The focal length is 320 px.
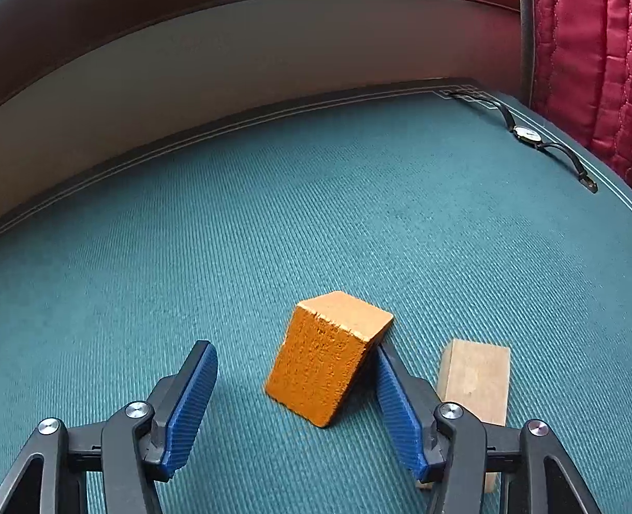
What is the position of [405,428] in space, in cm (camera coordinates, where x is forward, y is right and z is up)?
(7.7, 2.5, -4.7)

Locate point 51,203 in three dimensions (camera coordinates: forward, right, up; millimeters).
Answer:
(227, -253, 54)

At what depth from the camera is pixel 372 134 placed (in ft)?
0.818

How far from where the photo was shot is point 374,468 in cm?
9.7

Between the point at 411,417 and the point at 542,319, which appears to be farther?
the point at 542,319

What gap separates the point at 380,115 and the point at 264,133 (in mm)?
108

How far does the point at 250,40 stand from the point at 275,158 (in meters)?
0.139

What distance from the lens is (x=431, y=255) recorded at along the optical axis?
6.35 inches

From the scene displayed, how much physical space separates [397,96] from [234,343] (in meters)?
0.297

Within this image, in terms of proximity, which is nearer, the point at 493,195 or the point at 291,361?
the point at 291,361

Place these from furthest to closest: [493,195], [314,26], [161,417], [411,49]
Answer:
[411,49] > [314,26] > [493,195] > [161,417]

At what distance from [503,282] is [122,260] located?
0.719 ft

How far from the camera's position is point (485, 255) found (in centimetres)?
15.9

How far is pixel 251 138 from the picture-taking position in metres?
0.256

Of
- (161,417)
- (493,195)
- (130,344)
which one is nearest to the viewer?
(161,417)

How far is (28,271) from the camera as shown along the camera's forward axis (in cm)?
17.1

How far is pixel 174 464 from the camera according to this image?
61 millimetres

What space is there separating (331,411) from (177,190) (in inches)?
7.25

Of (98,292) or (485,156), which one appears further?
(485,156)

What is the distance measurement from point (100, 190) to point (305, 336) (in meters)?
0.236

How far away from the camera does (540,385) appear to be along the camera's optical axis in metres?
0.108

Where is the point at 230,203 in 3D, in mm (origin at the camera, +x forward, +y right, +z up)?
(199, -55, 35)

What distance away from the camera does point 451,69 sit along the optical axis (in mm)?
350
